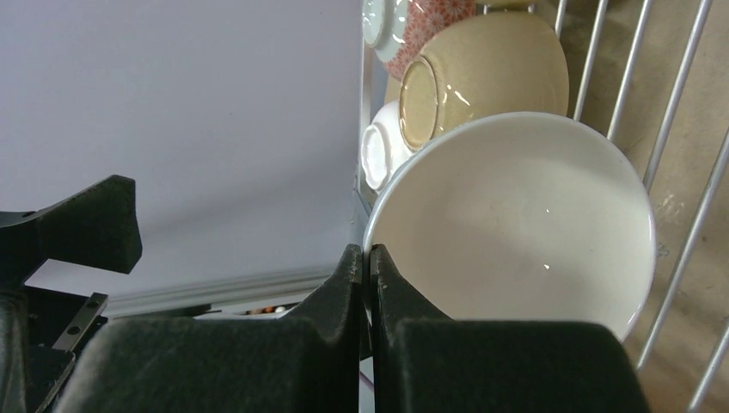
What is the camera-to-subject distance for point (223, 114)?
21.33 inches

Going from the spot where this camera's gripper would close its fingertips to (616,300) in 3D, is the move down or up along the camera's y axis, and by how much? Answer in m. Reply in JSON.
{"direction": "down", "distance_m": 0.021}

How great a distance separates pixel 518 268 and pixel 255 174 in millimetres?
526

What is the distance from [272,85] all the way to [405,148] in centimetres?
32.4

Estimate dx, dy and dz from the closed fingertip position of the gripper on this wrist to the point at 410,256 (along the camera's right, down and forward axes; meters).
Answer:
(0.018, 0.004, 0.011)

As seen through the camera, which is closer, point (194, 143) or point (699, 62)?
point (699, 62)

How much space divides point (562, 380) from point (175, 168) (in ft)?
2.066

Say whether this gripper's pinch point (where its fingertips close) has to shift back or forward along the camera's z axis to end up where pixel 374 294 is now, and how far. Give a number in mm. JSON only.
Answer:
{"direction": "back", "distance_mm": 56}

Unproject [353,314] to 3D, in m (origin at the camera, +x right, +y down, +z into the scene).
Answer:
(-0.004, 0.022, 0.080)

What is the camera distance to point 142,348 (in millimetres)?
33

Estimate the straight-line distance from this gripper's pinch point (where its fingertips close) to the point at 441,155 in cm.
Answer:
4.7

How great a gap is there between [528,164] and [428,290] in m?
0.068

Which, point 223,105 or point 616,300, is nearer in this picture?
point 616,300

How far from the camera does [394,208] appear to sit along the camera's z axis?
0.147 m

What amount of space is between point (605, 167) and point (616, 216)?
22mm

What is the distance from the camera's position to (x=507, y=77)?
7.60 inches

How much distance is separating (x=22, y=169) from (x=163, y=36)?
0.273 m

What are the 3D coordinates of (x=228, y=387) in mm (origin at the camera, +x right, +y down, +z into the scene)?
(-12, 15, 31)

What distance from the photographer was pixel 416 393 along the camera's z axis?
0.031 metres

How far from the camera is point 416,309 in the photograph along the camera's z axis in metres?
0.084

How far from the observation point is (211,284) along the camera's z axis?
0.728 metres

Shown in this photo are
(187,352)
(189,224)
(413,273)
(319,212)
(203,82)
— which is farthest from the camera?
(319,212)

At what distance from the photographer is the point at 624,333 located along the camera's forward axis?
150 mm

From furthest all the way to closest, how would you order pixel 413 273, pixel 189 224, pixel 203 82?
1. pixel 189 224
2. pixel 203 82
3. pixel 413 273

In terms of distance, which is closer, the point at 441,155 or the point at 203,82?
the point at 441,155

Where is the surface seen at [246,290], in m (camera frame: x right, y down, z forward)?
(-0.246, 0.152, 0.731)

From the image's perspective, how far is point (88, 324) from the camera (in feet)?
0.755
